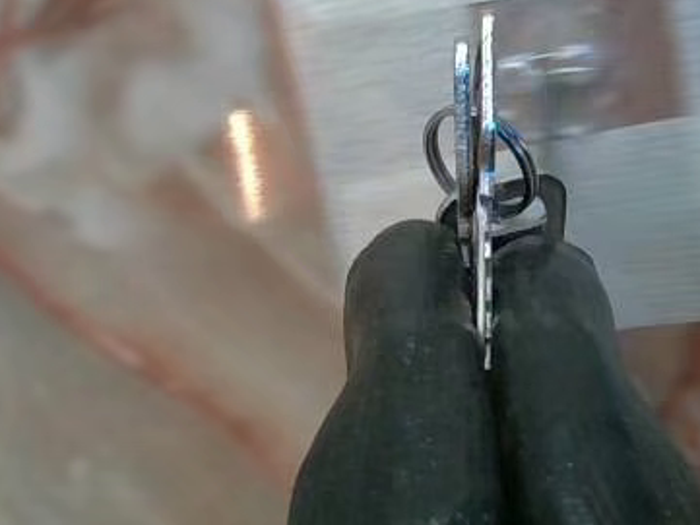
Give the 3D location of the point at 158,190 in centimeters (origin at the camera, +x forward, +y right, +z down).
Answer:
(16.7, -4.0, -1.5)

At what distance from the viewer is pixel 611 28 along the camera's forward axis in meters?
0.114

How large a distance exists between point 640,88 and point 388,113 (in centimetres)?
4.3

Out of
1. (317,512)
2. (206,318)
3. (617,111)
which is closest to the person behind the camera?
(317,512)

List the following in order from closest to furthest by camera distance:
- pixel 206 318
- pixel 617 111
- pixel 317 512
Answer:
pixel 317 512
pixel 617 111
pixel 206 318

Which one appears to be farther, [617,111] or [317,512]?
[617,111]

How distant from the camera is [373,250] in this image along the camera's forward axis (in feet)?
0.340

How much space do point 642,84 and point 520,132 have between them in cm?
2.1

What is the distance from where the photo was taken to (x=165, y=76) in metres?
0.155

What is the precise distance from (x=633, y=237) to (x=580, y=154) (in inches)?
0.64

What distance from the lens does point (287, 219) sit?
15.4cm

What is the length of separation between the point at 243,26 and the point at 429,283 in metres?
0.080

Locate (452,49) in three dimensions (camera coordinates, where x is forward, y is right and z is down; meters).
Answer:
(0.127, 0.017, -0.035)

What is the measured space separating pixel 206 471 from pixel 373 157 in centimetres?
9.4

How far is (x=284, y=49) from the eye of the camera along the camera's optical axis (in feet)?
0.463

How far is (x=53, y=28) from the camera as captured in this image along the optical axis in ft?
0.538

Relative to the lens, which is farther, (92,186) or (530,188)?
(92,186)

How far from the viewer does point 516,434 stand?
62mm

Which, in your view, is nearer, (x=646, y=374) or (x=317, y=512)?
(x=317, y=512)

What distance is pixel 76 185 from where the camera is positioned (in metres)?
0.177

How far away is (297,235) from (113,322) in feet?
0.193

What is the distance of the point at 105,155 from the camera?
17.0 centimetres

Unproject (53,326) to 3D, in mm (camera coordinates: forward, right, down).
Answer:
(198, -72, 16)
